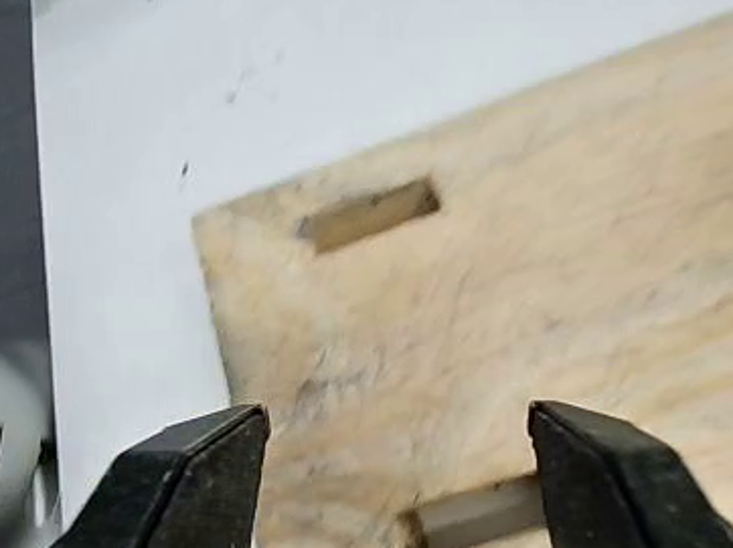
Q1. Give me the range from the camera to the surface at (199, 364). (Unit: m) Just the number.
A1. 0.193

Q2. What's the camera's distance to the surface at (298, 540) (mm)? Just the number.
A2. 137

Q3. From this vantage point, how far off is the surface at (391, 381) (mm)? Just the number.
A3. 151

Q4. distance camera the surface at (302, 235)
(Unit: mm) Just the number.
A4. 186

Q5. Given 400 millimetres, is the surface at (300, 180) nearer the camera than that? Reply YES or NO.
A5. YES

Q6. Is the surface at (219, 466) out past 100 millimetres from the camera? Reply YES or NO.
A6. NO

